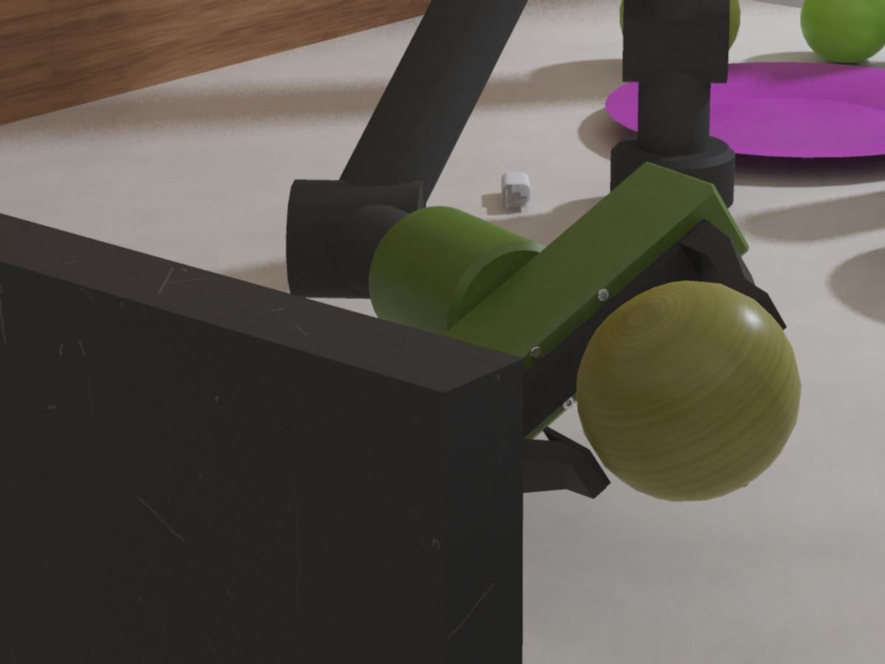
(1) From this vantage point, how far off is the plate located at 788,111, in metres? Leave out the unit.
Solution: 1.6
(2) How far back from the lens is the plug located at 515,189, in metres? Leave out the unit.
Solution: 1.4
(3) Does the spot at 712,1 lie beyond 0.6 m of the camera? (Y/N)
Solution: Y
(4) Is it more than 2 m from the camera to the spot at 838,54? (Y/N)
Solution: N
